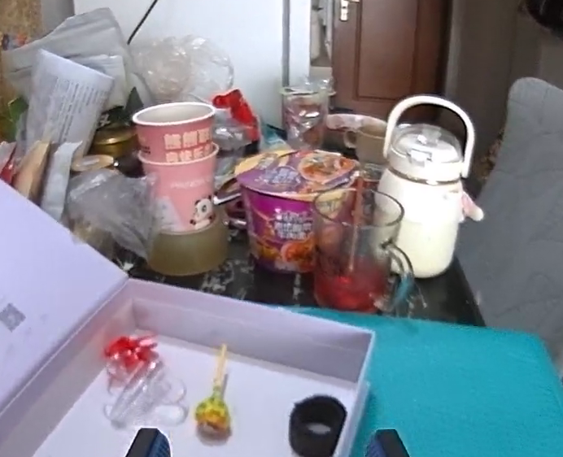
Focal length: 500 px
The distance between the lens and the point at column 524, row 444 is 0.33 m.
From where the picture was taken, the point at column 500, row 62 is about 2.84 m away.
Between the point at column 358, row 337 and the point at column 547, row 186, the lens is nearest to the point at column 358, row 337.
From the lens, the point at column 299, row 388 is about 0.39 m away.
The depth of the point at column 0, row 174 is 0.48 m.
